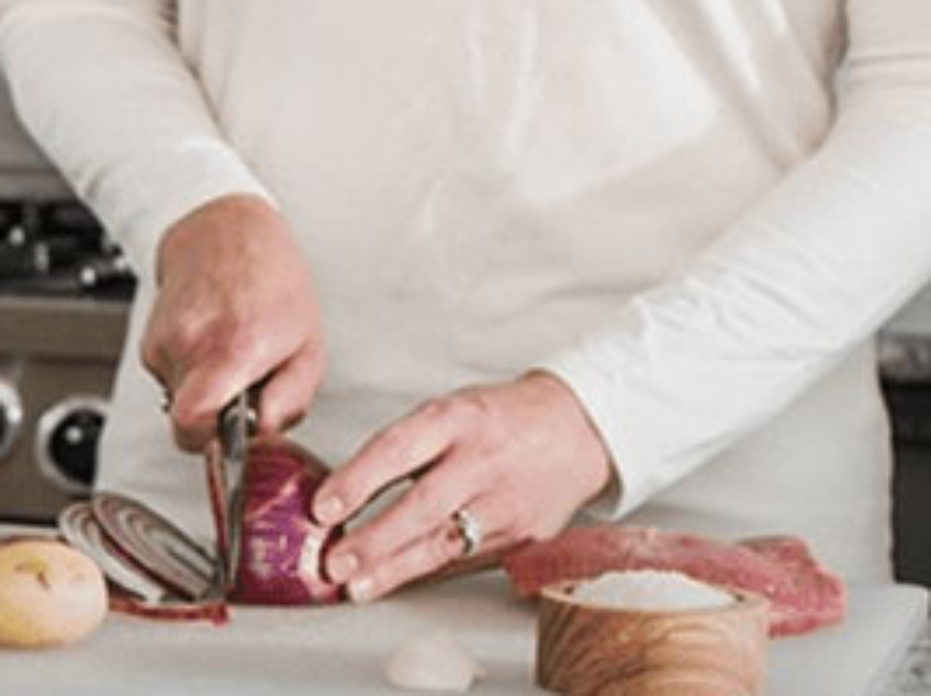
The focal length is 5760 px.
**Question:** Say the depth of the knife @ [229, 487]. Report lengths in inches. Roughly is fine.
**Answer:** Approximately 119 inches.

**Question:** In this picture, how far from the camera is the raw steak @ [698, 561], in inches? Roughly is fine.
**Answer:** That's 113 inches.

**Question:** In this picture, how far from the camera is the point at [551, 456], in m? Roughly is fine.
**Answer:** Approximately 3.06 metres.

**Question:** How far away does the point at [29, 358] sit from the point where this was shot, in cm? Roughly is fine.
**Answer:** About 422 centimetres from the camera.

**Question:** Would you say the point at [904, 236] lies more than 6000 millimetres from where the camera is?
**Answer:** no

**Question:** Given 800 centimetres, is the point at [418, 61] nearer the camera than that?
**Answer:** yes

